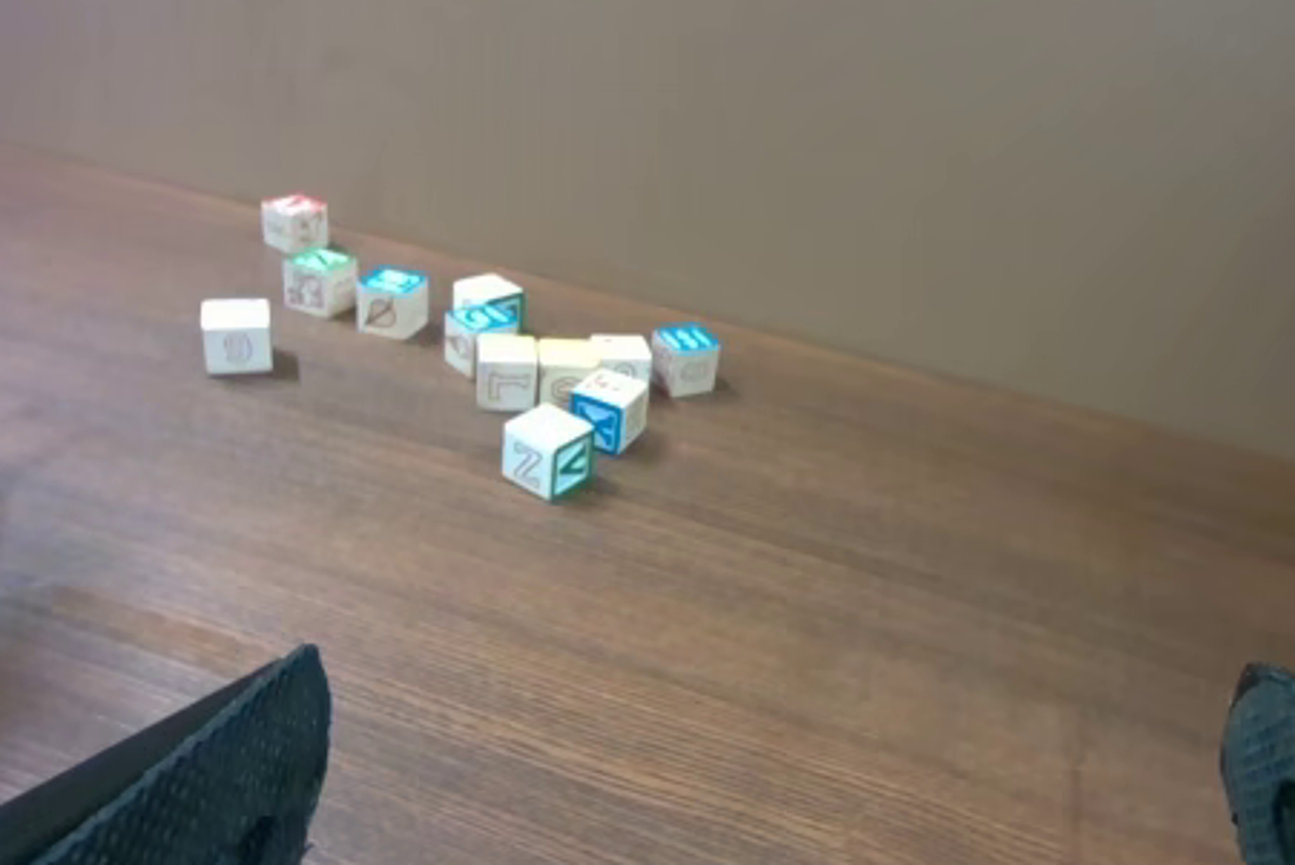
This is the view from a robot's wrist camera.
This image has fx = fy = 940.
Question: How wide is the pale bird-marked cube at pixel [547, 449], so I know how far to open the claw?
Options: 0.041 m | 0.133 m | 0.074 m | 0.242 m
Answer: 0.041 m

